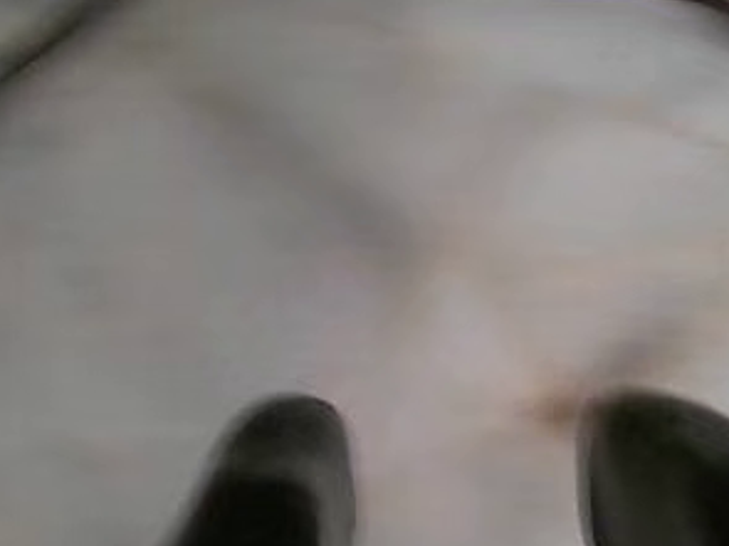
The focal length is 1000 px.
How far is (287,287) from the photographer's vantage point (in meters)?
0.78

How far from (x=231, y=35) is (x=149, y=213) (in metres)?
0.17

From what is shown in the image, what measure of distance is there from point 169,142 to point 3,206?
0.15 metres

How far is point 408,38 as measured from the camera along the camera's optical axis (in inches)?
33.00

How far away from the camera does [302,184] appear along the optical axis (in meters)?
0.81

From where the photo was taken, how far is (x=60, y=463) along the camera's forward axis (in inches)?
29.79

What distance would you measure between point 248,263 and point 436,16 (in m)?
0.26

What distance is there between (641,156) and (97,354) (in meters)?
0.45

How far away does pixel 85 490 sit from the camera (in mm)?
748

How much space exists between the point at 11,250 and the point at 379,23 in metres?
0.35

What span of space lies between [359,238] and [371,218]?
0.02 m

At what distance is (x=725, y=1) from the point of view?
76.9 centimetres

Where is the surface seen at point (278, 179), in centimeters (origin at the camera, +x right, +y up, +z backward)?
(-6.9, 7.3, -81.2)

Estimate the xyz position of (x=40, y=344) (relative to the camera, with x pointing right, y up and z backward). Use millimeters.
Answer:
(-256, -58, -787)

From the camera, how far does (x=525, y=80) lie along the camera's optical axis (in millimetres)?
814

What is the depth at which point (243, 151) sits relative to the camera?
2.701 ft

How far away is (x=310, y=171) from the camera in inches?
31.95

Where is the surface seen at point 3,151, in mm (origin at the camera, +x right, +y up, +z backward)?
(-300, 99, -842)
